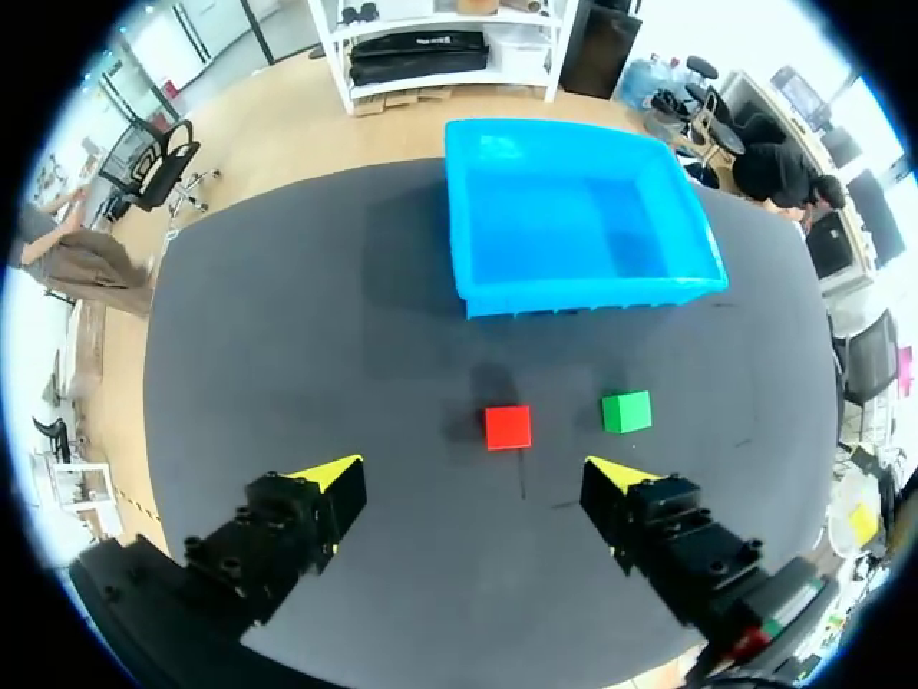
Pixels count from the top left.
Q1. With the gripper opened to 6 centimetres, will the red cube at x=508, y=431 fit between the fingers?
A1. Yes

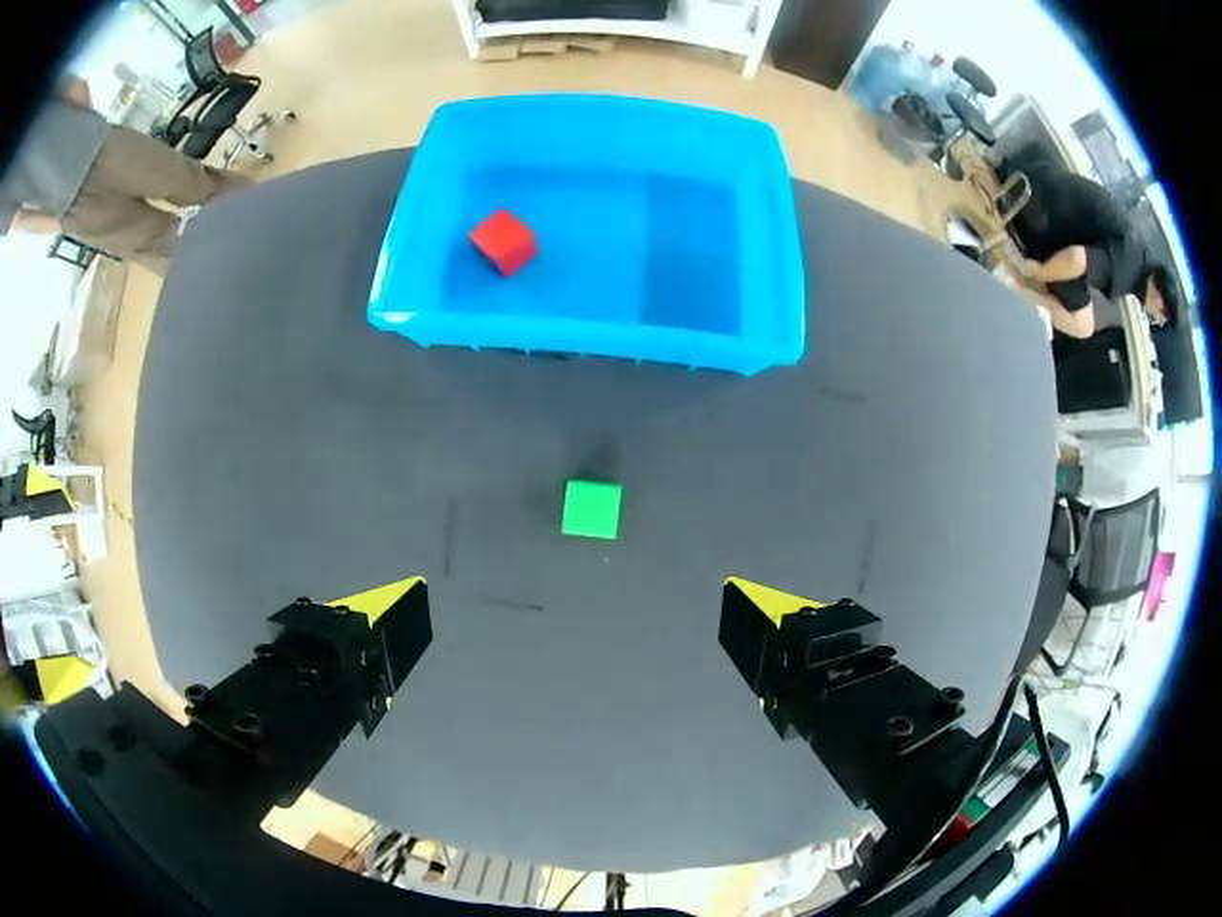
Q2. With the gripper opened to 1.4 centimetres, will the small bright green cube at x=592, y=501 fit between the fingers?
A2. No

